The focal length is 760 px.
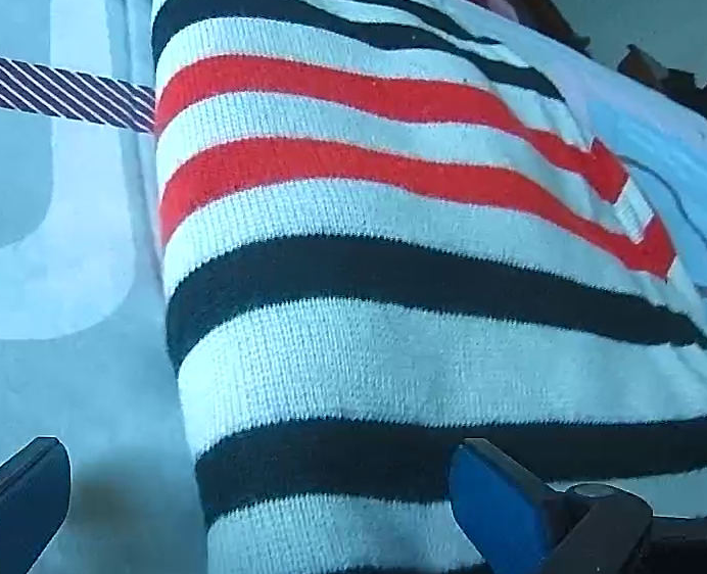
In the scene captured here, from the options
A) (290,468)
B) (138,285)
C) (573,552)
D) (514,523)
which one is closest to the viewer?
(573,552)

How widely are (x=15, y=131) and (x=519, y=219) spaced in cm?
15.4

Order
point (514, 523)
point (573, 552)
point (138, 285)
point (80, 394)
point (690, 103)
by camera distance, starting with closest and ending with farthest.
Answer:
1. point (573, 552)
2. point (514, 523)
3. point (80, 394)
4. point (138, 285)
5. point (690, 103)

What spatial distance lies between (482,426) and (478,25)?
34.4cm

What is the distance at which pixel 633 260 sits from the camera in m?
0.26

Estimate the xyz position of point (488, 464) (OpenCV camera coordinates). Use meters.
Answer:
(0.024, 0.031, 0.132)

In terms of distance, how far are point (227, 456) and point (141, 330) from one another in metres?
0.06

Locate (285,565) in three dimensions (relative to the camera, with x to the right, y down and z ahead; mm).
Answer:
(-12, 53, 138)

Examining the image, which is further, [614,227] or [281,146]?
[614,227]

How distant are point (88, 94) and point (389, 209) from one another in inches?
4.57

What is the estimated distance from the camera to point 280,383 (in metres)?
0.16

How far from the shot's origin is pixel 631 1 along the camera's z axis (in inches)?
111.29

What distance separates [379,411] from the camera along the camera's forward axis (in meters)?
0.17

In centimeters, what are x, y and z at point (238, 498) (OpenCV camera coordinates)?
(-2.2, 4.2, 14.6)

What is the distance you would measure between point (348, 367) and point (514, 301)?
6.1cm

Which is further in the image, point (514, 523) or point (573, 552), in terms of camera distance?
point (514, 523)

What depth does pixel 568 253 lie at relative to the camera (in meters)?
0.23

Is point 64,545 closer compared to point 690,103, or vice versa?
point 64,545

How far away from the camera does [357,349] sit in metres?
0.17

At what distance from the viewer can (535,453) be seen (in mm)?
185

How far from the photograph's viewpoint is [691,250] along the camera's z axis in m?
0.43

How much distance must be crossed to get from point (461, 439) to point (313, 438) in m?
0.04

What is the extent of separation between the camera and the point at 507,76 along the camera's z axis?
28.0 centimetres
